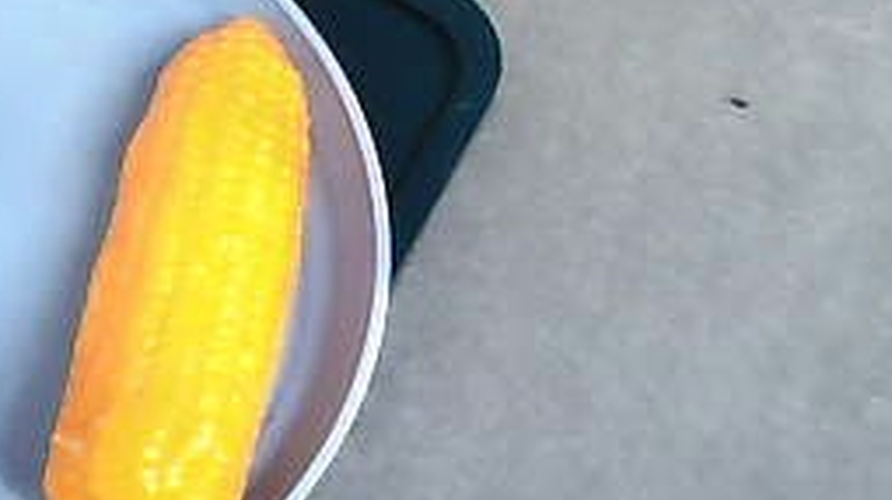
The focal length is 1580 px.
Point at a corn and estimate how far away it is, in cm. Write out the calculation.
Location: (183, 295)
Edges: (92, 269), (291, 323)
Apparent size = √((291 - 92)² + (323 - 269)²) = 206 px
Actual size ≈ 4.8 cm
Depth = focal length × actual size / apparent size = 1580 × 4.8 / 206 = 36.8 cm
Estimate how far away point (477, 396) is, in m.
0.41
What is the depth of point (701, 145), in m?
0.45
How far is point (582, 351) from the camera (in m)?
0.42
